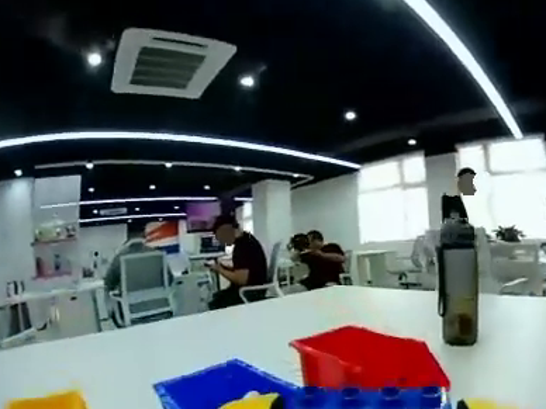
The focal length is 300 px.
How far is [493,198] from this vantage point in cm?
380.9

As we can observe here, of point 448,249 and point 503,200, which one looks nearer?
point 448,249

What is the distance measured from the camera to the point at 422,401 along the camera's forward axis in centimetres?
8.3

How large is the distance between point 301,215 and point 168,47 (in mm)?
5415

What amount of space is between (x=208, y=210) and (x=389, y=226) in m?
3.458

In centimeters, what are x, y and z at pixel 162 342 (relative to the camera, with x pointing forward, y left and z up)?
(65.0, 29.5, -31.5)

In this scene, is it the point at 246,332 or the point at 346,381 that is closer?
the point at 346,381

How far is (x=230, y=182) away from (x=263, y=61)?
14.085 feet

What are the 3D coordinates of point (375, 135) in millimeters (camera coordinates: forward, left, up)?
(4693, -1627, 1200)

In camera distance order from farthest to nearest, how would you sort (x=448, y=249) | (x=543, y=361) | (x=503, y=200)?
(x=503, y=200)
(x=448, y=249)
(x=543, y=361)

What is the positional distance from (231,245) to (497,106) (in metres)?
3.438

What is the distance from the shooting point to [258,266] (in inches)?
98.94

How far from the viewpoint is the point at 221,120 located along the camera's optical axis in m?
3.996

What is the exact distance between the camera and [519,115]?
3.108 metres

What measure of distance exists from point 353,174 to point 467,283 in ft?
19.102

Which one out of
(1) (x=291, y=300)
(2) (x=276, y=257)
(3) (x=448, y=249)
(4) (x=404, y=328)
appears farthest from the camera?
(2) (x=276, y=257)

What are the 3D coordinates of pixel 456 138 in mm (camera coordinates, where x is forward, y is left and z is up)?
(4279, -2980, 1273)

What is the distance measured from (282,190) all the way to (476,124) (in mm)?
4221

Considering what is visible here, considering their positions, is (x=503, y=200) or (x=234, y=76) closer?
(x=234, y=76)

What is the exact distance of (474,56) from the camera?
205.6cm

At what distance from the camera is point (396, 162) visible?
214.11 inches

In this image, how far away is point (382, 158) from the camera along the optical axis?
5572 mm

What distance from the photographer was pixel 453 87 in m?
3.014
